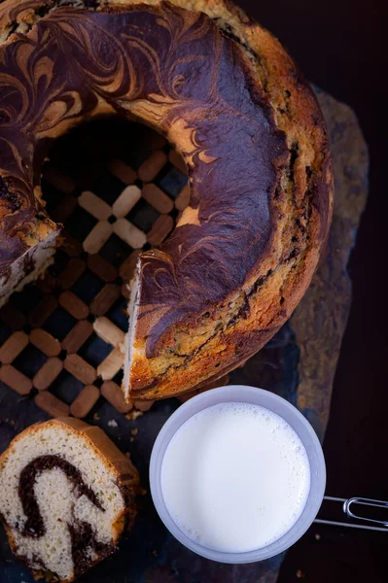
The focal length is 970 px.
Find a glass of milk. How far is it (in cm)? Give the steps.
Position in the image: (237, 473)
Opposite edges: (202, 394), (272, 555)
Size in the image = √((272 − 202)² + (555 − 394)²) = 176 px
Physical size ≈ 8.5 cm
Depth = focal length × physical size ÷ size in the image = 970 × 8.5 ÷ 176 = 46.8 cm
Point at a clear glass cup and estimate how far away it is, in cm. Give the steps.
Position in the image: (272, 406)
Opposite edges: (191, 398), (296, 540)
Size in the image = √((296 − 191)² + (540 − 398)²) = 177 px
Physical size ≈ 8.5 cm
Depth = focal length × physical size ÷ size in the image = 970 × 8.5 ÷ 177 = 46.6 cm
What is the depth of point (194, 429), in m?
0.472
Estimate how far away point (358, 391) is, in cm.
51.3
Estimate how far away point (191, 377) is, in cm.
44.3
